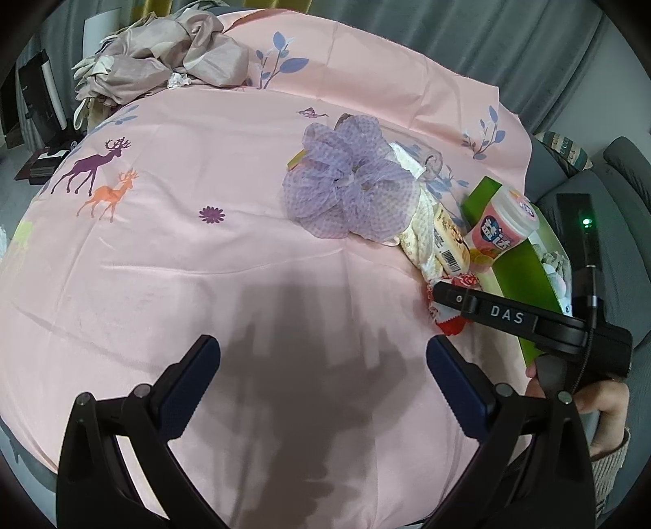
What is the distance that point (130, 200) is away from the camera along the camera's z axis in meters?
0.182

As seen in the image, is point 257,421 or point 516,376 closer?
point 257,421

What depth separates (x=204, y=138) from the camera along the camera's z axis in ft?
0.859

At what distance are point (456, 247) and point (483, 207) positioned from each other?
0.130 meters

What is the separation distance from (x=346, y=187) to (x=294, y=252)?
7.0 centimetres

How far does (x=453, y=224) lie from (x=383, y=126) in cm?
31.9

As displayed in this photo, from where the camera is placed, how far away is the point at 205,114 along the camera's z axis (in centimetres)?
29.2

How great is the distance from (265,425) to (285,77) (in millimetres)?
606

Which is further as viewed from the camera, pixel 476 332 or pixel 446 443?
pixel 476 332

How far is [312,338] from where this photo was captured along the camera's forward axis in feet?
0.567

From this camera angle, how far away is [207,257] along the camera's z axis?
182 mm

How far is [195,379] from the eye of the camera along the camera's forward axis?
0.263 ft

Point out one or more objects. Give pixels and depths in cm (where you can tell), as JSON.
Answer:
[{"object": "puff", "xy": [346, 191], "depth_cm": 19.9}, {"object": "grey sofa", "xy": [627, 171]}]

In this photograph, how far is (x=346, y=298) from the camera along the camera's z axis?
7.88 inches

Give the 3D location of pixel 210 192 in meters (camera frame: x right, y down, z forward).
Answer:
(-0.114, -0.073, 0.220)

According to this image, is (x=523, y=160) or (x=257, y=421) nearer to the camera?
(x=257, y=421)

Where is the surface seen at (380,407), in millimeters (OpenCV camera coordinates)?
(39, 102, 155)

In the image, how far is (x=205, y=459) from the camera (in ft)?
0.338
